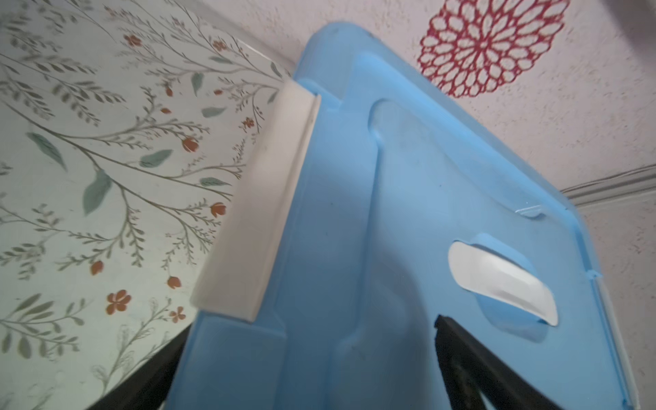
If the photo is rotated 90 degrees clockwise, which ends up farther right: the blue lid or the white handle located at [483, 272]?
the blue lid

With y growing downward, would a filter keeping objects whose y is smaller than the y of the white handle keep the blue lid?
yes

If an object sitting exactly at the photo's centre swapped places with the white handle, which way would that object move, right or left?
right

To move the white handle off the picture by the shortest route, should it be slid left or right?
right

